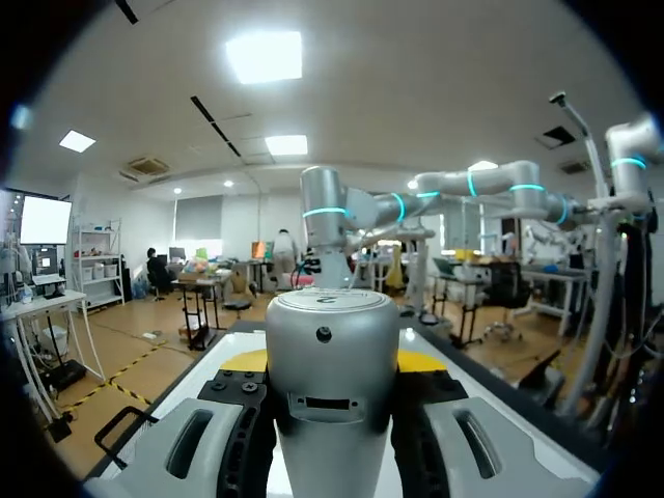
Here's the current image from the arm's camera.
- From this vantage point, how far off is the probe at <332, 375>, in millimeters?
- Around 65 mm.
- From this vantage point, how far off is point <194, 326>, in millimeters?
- Around 2093 mm.
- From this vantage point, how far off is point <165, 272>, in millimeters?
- Around 3763 mm.
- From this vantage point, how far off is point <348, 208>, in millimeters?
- Around 516 mm.
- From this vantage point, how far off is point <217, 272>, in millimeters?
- Around 2224 mm.
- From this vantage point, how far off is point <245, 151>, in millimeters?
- Around 3098 mm.
